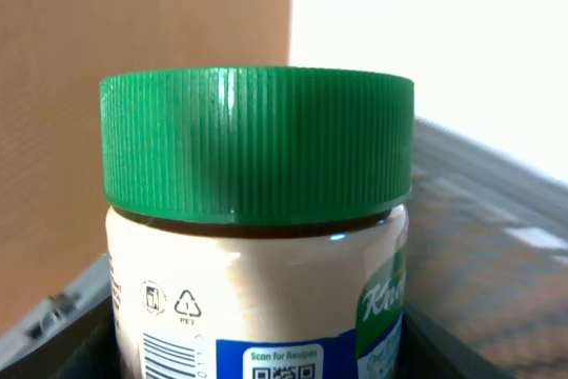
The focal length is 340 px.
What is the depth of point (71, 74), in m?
0.327
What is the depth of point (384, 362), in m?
0.072
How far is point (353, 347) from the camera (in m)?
0.065
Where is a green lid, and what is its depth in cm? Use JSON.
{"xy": [242, 145], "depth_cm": 5.7}
